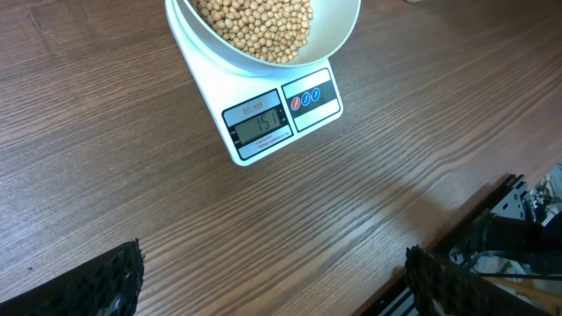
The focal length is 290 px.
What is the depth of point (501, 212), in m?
0.47
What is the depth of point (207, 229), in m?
0.29
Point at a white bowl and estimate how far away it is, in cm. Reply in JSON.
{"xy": [336, 12], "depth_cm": 27.1}
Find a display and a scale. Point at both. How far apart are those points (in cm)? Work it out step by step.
Display: pixel (264, 123), depth ≈ 30.2 cm
Scale: pixel (272, 105), depth ≈ 30.4 cm
Difference in the image plane ≈ 2.1 cm
Depth difference = 30.4 − 30.2 = 0.2 cm
Distance = √(difference in the image plane² + depth difference²) = √(2.1² + 0.2²) = 2.1 cm
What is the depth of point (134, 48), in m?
0.27
